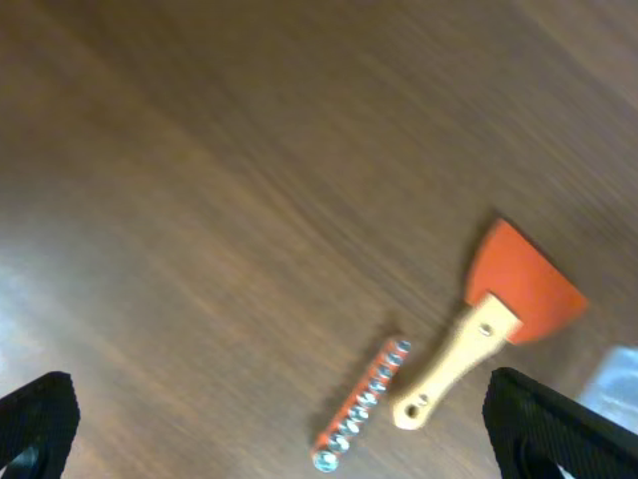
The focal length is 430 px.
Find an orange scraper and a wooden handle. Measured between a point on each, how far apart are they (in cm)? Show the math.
Orange scraper: at (524, 300), depth ≈ 35.0 cm
Wooden handle: at (488, 325), depth ≈ 35.0 cm
Difference in the image plane ≈ 3.6 cm
Depth difference = 35.0 - 35.0 = 0.0 cm
Distance = sqrt(difference in the image plane^2 + depth difference^2) = sqrt(3.6^2 + 0.0^2) = 3.6 cm
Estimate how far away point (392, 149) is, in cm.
36.8
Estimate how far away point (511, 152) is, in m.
0.372
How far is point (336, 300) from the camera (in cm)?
35.7
